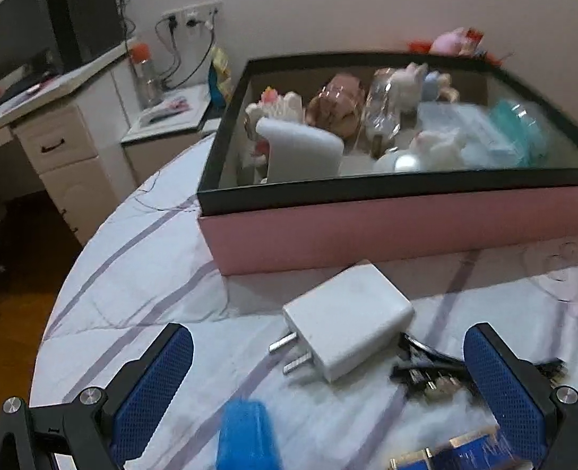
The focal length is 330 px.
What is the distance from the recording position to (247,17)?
3.395 feet

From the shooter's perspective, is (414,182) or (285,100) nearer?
(414,182)

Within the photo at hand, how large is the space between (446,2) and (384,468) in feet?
4.750

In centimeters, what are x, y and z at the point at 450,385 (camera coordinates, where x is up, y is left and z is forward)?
(-6.4, -6.7, 11.6)

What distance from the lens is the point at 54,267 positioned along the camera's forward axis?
122.9 cm

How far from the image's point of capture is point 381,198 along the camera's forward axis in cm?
14.9

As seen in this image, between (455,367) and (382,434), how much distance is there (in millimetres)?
43

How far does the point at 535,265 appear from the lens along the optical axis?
0.521ft

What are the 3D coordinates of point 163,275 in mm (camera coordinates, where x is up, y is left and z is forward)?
(-25, 77, 188)

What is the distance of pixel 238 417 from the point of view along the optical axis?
0.382 feet

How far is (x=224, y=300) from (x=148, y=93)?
3.965ft

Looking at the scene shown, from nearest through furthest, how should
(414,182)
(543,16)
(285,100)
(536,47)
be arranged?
(414,182), (285,100), (543,16), (536,47)

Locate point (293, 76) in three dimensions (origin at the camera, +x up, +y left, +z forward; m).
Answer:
(0.165, -0.001, 0.314)

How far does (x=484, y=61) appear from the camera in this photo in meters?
0.286

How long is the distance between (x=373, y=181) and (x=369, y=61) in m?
0.228

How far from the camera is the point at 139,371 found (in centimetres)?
8.0

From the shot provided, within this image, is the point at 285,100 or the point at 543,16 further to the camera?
the point at 543,16

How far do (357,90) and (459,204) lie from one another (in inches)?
5.96

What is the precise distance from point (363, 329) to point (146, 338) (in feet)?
0.371

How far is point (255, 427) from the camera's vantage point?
11.4 cm

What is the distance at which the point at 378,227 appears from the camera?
16.1 cm

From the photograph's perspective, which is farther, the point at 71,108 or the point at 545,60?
the point at 545,60

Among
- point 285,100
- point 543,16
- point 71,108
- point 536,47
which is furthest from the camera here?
point 536,47
